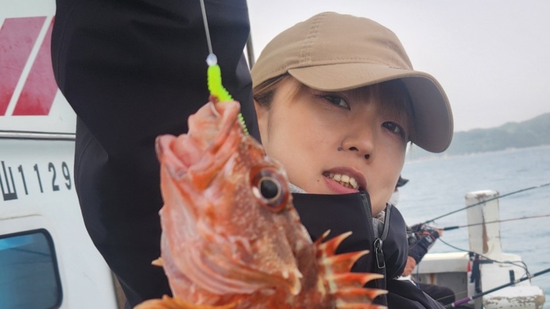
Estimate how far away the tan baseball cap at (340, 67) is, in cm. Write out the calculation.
Edge pixels: (255, 62), (453, 126)
Physical size ≈ 21.9 cm
Size in pixels = √((453 - 255)² + (126 - 62)²) = 208 px
Focal length ≈ 560 px
Depth = focal length × physical size / size in pixels = 560 × 21.9 / 208 = 59.0 cm
